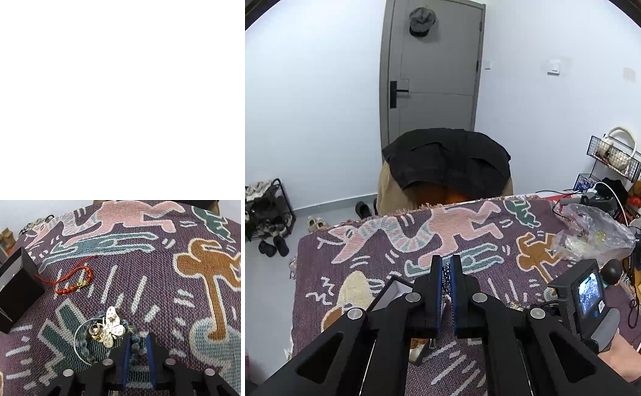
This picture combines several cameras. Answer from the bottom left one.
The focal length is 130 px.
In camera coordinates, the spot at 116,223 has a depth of 26 centimeters.
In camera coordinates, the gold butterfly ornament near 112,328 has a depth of 13 centimeters.
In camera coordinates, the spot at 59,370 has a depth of 12 centimeters.
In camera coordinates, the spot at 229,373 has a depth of 8 centimeters.
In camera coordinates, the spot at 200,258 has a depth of 17 centimeters.
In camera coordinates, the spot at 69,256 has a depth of 22 centimeters.
